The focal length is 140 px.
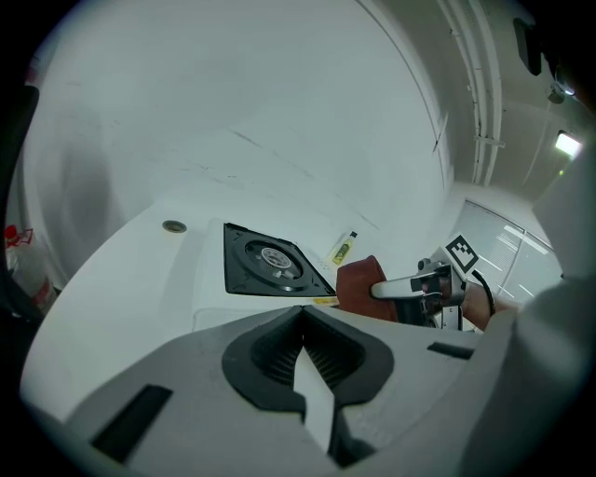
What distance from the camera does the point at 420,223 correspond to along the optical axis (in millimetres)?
1341

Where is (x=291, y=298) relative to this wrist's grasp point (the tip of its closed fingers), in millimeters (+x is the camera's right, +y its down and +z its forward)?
(-20, 38, 92)

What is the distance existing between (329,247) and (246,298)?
0.674 meters

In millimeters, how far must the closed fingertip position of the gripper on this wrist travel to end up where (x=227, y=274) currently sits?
126

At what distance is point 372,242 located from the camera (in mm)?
990

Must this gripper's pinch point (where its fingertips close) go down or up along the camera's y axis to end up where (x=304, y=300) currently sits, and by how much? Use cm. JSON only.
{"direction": "down", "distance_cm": 4.6}

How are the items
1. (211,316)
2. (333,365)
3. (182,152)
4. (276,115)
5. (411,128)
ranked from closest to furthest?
1. (333,365)
2. (211,316)
3. (182,152)
4. (276,115)
5. (411,128)

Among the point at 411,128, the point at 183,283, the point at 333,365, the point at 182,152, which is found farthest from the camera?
the point at 411,128

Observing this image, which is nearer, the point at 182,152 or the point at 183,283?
the point at 183,283

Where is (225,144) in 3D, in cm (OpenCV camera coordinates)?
(-23.2, -29.2, 36.4)

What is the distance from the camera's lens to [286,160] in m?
0.472

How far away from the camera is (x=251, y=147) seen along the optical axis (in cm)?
40.3

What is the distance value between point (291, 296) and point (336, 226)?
0.595m

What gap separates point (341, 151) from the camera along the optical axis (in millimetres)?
543

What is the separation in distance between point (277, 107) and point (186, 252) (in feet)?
1.677

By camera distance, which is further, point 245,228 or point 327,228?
point 327,228

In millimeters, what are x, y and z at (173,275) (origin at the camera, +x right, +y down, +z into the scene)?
(-231, 69, 202)

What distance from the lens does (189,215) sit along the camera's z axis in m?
0.398

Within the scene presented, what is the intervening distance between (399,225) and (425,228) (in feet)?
2.976

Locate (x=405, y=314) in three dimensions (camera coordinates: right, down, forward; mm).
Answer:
(180, 130, 189)

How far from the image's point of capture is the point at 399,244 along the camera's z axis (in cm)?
125.8

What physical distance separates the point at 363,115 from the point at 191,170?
0.742 meters

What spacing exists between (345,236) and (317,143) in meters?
0.510

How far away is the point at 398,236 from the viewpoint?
1162 millimetres

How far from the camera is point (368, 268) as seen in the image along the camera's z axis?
0.215m

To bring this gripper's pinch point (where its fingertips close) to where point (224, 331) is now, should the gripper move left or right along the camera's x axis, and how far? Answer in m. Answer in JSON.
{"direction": "left", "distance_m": 0.047}

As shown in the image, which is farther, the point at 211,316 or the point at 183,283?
the point at 183,283
